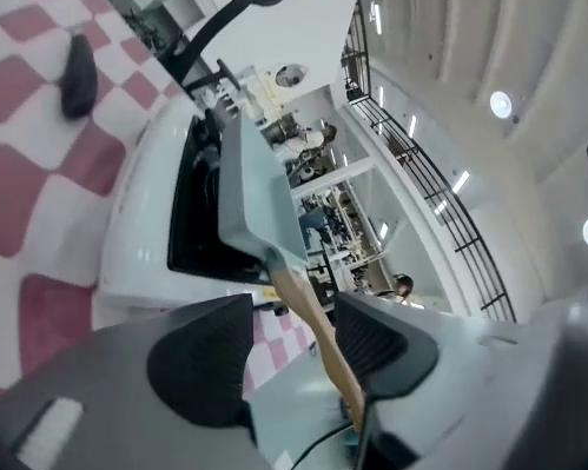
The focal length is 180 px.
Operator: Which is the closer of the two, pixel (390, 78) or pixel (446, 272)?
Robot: Pixel (446, 272)
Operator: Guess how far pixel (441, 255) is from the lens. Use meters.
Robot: 2.77 meters
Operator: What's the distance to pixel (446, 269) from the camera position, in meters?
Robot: 2.68 meters
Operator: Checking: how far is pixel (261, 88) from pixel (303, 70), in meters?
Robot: 0.92 meters
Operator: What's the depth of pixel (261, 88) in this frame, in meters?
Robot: 2.30 meters
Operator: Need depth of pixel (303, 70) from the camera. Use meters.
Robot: 2.38 meters
